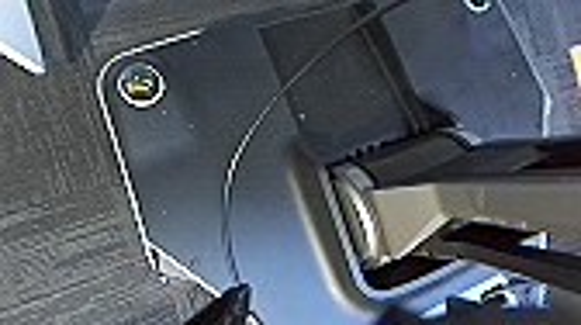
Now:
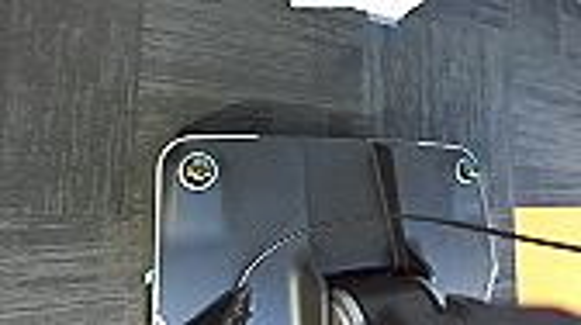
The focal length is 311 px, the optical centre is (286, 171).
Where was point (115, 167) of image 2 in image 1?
[101, 134]
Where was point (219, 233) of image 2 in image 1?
[189, 145]
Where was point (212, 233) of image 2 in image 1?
[181, 147]
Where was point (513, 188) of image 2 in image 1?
[563, 25]
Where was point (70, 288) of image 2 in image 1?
[104, 258]
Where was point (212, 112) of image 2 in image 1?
hidden
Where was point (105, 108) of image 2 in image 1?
[70, 80]
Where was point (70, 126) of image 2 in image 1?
[43, 106]
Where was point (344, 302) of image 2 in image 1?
[348, 175]
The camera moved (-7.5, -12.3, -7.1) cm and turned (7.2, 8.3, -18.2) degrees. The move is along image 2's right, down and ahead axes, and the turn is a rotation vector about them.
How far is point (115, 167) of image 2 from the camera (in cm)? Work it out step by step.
Same point in image 1: (101, 134)
Lens distortion: small
Corrected for the turn = (101, 134) rotated by (-7.2, -8.3, 18.2) degrees = (56, 103)
Shift in y = 103 - 167 = -64 px
Pixels from centre = 103 - 171 = -68 px
Depth = (focal length * move down - pixels from centre * move ahead) / shift = (311 * (-12.3) - (-68) * (-7.1)) / (-64) = (-3825.3 - 482.8) / (-64) = -4308.1 / (-64) = 67.3 cm
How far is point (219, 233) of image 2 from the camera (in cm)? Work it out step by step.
Same point in image 1: (189, 145)
Lens distortion: small
Corrected for the turn = (189, 145) rotated by (-7.2, -8.3, 18.2) degrees = (146, 146)
Shift in y = 146 - 233 = -87 px
Pixels from centre = 146 - 171 = -25 px
Depth = (focal length * move down - pixels from centre * move ahead) / shift = (311 * (-12.3) - (-25) * (-7.1)) / (-87) = (-3825.3 - 177.5) / (-87) = -4002.8 / (-87) = 46.0 cm
